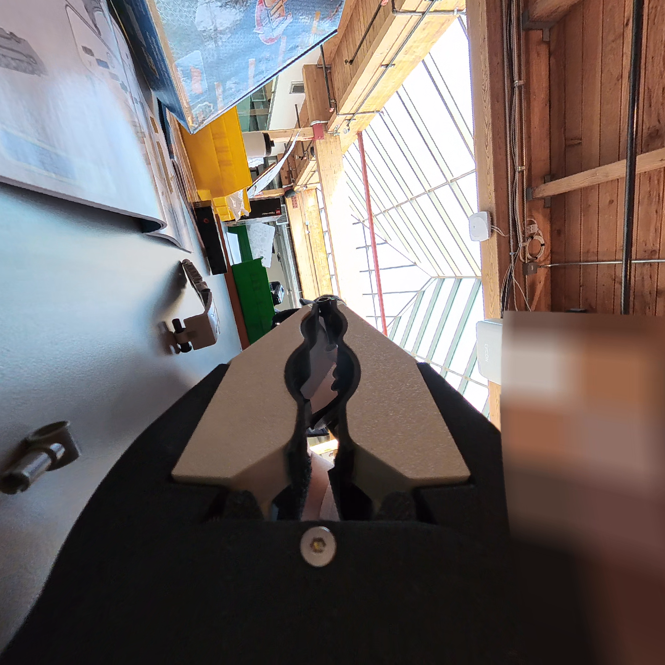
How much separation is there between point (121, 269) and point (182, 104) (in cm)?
25.0

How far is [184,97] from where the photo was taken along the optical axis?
283 millimetres

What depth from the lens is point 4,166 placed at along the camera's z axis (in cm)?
7.0

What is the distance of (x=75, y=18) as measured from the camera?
0.351 ft

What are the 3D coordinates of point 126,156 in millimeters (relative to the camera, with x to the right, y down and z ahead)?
(-86, -73, 127)

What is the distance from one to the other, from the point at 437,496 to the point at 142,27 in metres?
0.341

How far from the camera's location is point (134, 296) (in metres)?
0.143

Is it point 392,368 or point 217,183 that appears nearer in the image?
point 392,368

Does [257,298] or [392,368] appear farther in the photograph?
[257,298]

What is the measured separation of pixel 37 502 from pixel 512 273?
320.4cm

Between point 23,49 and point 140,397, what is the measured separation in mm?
112

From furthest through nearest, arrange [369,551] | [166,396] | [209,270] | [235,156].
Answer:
[235,156]
[209,270]
[166,396]
[369,551]

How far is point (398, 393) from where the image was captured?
8.5 cm

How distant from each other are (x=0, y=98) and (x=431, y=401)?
0.129m

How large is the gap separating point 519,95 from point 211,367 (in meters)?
3.312

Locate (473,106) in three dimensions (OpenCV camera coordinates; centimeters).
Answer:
(119.7, -191.4, 263.3)

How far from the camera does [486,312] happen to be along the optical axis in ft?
9.876

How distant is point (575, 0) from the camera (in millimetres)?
2215

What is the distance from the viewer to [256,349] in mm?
102

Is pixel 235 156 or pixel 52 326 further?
pixel 235 156

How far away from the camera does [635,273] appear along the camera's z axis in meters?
2.287

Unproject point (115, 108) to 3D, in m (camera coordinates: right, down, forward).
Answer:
(-0.088, -0.091, 0.124)

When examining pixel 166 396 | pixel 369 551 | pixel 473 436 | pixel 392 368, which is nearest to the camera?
pixel 369 551
